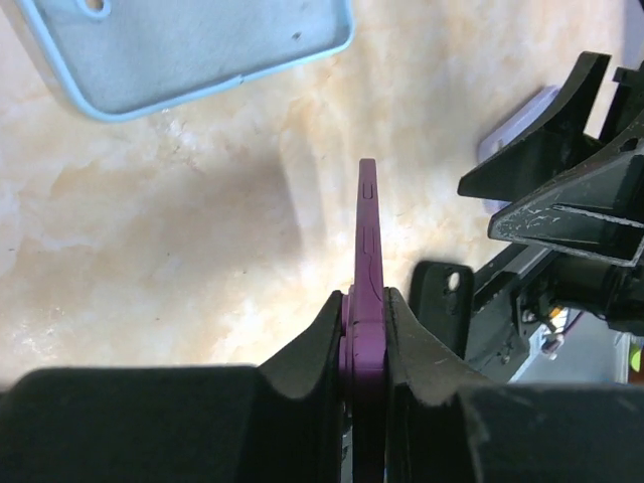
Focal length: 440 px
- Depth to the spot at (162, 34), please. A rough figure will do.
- approx. 0.20 metres
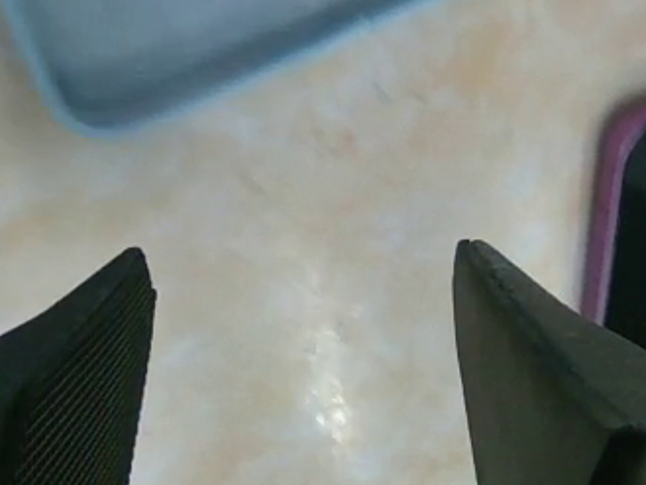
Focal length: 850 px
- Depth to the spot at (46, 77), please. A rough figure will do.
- approx. 0.16 metres
